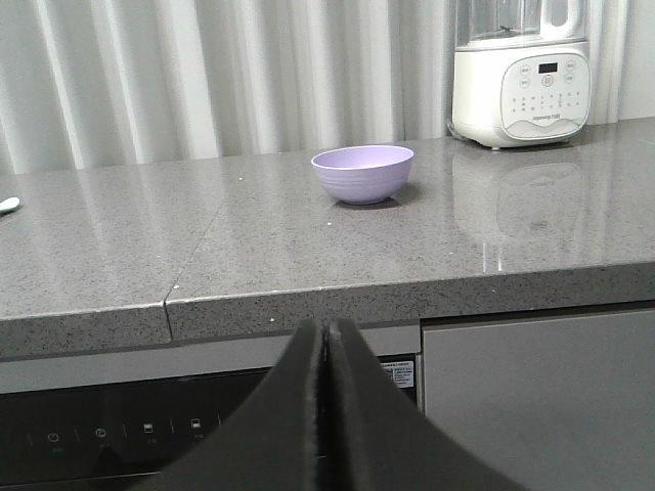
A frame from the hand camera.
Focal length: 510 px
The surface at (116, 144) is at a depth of 43.1 inches.
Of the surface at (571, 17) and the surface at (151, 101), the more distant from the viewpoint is the surface at (151, 101).
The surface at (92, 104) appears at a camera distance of 41.4 inches.
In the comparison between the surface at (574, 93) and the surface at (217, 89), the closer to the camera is the surface at (574, 93).
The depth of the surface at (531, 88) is 32.3 inches.
